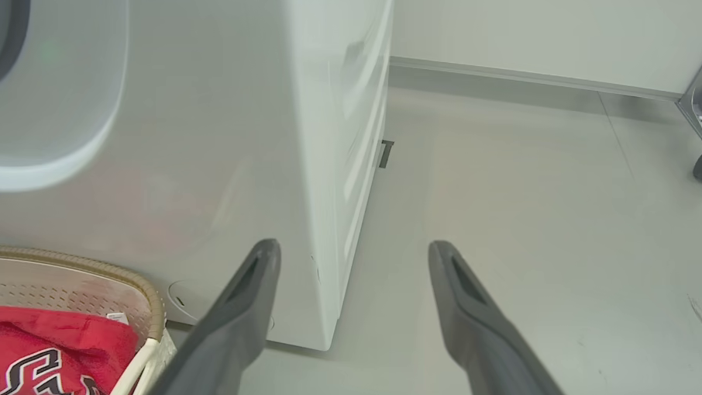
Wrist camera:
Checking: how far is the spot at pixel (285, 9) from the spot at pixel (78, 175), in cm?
20.4 centimeters
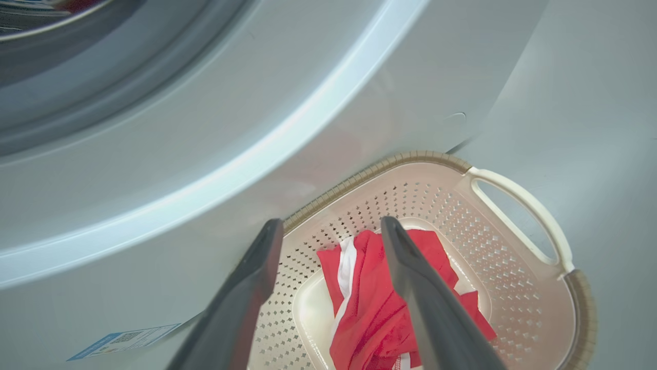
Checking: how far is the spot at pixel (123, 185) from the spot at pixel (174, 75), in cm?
7.6 centimeters
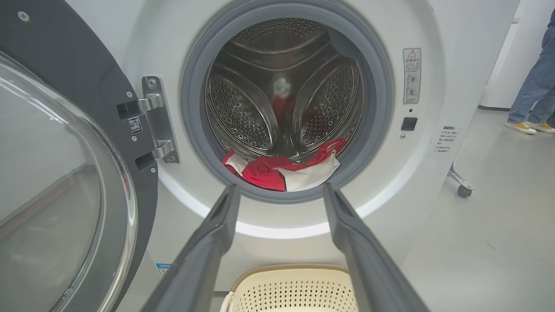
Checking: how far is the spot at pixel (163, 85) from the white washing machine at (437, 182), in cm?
46.6 centimeters
